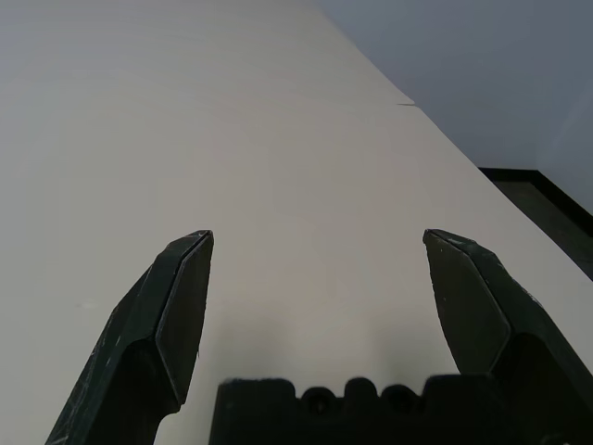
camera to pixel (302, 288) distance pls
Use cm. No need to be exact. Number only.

20

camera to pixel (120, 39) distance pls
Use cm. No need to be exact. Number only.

52

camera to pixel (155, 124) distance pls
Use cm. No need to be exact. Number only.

33

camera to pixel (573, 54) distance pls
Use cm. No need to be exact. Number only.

116

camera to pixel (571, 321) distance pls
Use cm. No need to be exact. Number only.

21

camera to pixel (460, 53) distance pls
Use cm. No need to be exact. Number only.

111

